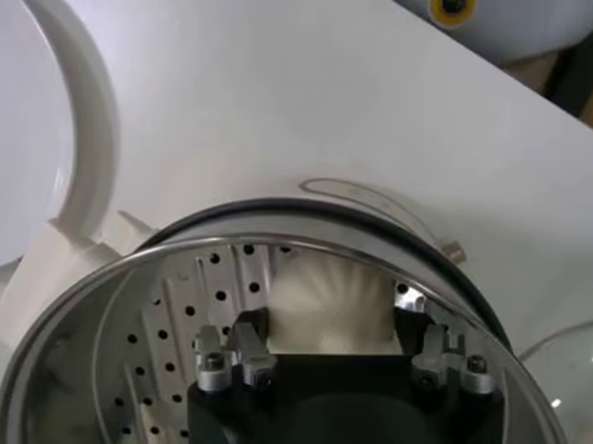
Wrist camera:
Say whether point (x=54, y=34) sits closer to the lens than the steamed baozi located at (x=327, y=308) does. No
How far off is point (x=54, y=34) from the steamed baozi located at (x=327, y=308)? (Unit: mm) 352
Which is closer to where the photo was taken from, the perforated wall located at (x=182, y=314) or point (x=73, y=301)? point (x=73, y=301)
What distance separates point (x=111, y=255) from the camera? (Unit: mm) 218
